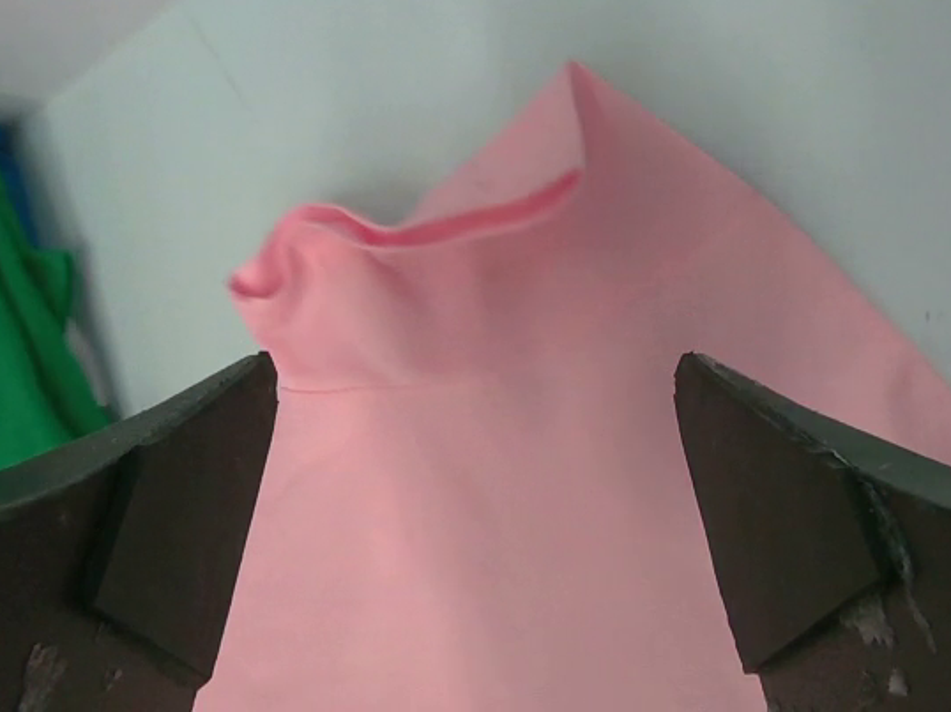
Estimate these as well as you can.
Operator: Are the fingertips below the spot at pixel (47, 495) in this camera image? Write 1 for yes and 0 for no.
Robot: 0
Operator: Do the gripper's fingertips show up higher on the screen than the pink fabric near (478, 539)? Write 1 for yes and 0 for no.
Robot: 1
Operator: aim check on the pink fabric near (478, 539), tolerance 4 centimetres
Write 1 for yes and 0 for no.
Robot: 0
